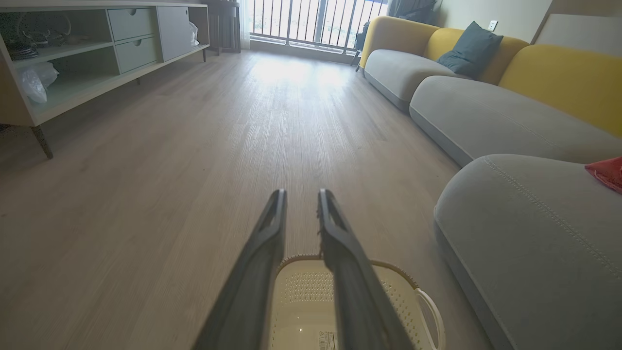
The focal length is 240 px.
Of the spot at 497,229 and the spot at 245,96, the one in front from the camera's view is the spot at 497,229.
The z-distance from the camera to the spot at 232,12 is 2588 mm.
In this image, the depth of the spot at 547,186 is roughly 464 mm.
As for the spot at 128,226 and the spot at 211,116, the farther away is the spot at 211,116.
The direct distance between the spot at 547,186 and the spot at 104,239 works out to 1054 mm.
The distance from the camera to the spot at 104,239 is 615 mm.
